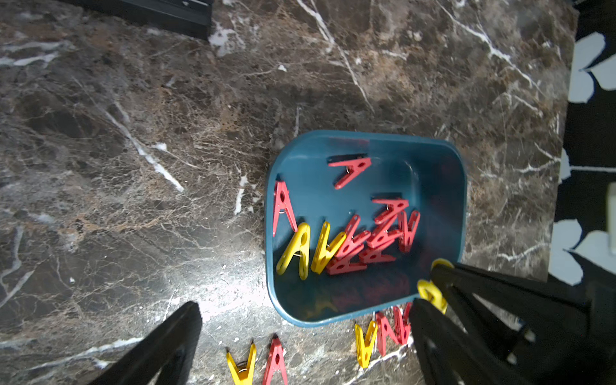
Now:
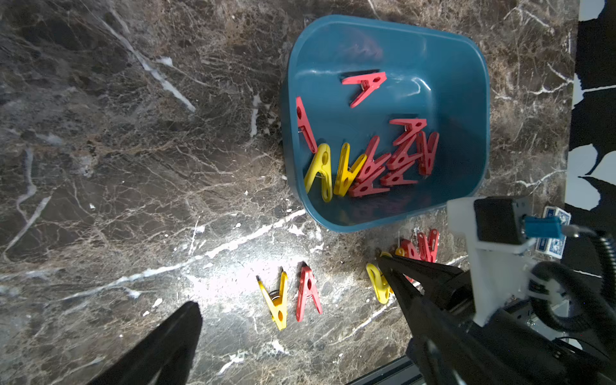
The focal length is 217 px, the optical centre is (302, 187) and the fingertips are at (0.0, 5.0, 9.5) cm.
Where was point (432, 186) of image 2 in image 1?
[410, 269]
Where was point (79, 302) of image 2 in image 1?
[46, 372]
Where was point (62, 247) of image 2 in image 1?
[37, 319]
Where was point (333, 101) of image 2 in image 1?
[318, 182]
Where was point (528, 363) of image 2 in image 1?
out of view
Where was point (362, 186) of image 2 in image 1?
[339, 264]
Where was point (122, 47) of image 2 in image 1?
[121, 135]
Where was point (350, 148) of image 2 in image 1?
[330, 227]
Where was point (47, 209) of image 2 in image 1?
[29, 282]
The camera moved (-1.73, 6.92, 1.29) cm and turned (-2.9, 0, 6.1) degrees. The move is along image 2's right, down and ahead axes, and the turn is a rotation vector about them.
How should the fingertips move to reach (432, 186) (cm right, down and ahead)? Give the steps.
Same point in image 1: (410, 269)
Lens distortion: small, but non-square pixels can throw off triangulation
Depth by eye ≈ 28.1 cm
Right of the camera ≈ 17.0 cm
Down from the camera ≈ 0.0 cm
From the fingertips = (right, down, depth) − fingertips = (17.0, 0.0, 28.1) − (0.0, 5.0, 9.5) = (17.0, -5.0, 18.6) cm
Would the fingertips close on that exact spot? no
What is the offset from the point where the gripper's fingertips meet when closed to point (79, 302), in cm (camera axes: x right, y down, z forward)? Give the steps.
Same point in image 1: (46, 372)
Lens distortion: small
Without the rotation = (46, 372) rotated by (2.9, 0, -6.1) degrees = (77, 378)
Parallax in y = 378 − 302 = 76 px
Pixels from centre = 378 − 187 = 191 px
Depth = (focal length × move down − pixels from centre × move ahead) / parallax = (217 × 6.92 − 191 × 1.29) / 76 = (1501.64 − 246.39) / 76 = 1255.25 / 76 = 16.5 cm
Right of the camera ≈ -17.1 cm
Down from the camera ≈ 8.2 cm
From the fingertips = (right, down, depth) − fingertips = (-17.1, 8.2, 16.5) − (0.0, 5.0, 9.5) = (-17.1, 3.2, 7.0) cm
Would the fingertips close on that exact spot? no
